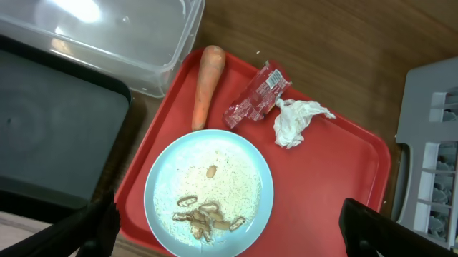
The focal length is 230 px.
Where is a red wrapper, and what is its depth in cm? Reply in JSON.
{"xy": [256, 104], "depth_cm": 35.6}
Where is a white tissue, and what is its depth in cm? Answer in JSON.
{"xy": [295, 120], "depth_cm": 36.0}
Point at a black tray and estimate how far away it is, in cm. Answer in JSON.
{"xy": [50, 143], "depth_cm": 30.0}
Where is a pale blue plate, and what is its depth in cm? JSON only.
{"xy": [207, 191], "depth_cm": 33.8}
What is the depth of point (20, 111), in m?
0.296
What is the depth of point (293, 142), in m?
0.362
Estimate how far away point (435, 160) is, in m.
0.384
